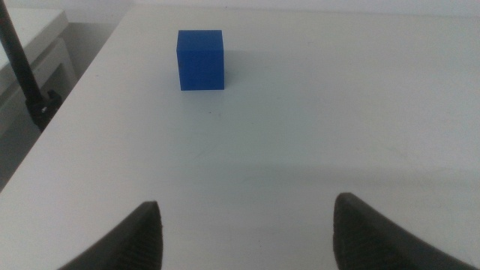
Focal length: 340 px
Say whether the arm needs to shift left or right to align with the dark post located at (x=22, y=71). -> I'd say left.
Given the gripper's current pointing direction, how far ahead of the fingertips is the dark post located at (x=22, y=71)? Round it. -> Approximately 13 in.
